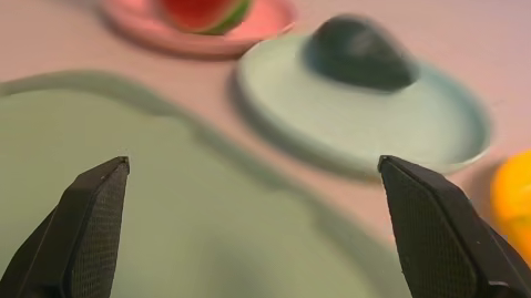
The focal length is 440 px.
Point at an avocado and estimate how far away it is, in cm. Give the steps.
Position in the image: (355, 52)
Edge pixels: (310, 39), (415, 65)
Apparent span = √((415 − 310)² + (65 − 39)²) = 108 px
Physical span ≈ 8.5 cm
Distance = focal length × physical span / apparent span = 440 × 8.5 / 108 = 34.6 cm
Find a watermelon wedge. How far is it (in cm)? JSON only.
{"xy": [203, 1], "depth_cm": 38.2}
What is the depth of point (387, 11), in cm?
51.4
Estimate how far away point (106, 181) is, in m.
0.108
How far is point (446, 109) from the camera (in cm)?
34.4
